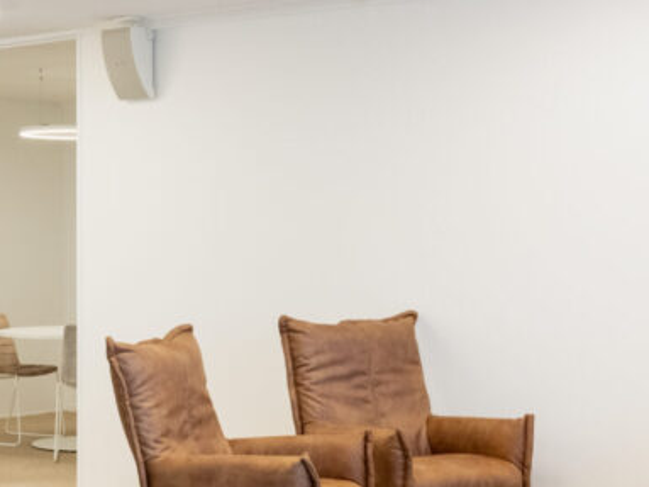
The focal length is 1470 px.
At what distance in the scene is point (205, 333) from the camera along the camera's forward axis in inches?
286

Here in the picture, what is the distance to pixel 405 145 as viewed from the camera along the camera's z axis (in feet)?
21.7

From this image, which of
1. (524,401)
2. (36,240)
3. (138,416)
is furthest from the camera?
(36,240)

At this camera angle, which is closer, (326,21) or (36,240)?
(326,21)

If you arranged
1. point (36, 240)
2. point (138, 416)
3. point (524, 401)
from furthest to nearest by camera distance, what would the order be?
point (36, 240) → point (524, 401) → point (138, 416)

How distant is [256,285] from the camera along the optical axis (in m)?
7.08

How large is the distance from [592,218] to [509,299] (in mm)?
518

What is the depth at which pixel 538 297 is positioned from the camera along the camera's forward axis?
244 inches

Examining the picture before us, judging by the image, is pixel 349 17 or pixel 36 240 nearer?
pixel 349 17

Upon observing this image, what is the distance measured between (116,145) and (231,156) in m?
0.76

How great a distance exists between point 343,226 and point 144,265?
1.24 m

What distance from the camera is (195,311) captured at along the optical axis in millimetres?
7302

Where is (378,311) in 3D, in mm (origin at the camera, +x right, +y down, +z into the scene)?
(248, 310, 6668)

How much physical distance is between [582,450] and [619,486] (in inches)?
8.7

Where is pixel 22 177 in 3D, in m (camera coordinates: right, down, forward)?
(-1.97, -0.42, 9.74)

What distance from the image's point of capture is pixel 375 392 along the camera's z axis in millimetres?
6040

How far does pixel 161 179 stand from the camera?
24.4 ft

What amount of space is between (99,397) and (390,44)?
2.46 metres

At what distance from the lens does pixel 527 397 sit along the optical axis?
245 inches

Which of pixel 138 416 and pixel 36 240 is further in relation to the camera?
pixel 36 240

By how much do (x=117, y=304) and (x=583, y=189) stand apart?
8.87 feet

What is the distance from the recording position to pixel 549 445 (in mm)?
6139

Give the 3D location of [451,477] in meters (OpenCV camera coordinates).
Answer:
(0.49, 0.89, 5.54)
